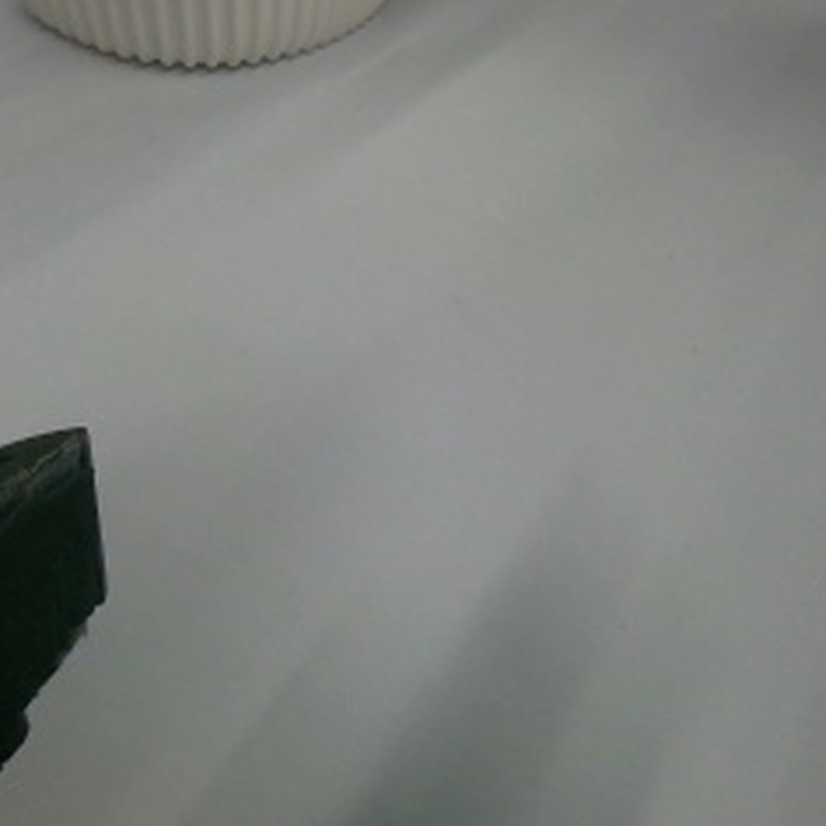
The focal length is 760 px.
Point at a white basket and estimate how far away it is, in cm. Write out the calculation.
Position in the image: (173, 26)
Edges: (50, 26), (358, 26)
Apparent size = 358 - 50 = 308 px
Actual size ≈ 10.4 cm
Distance from the camera = focal length · actual size / apparent size = 760 · 10.4 / 308 = 25.7 cm
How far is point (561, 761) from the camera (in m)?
0.139
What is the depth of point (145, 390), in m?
0.175
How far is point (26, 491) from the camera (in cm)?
6.7
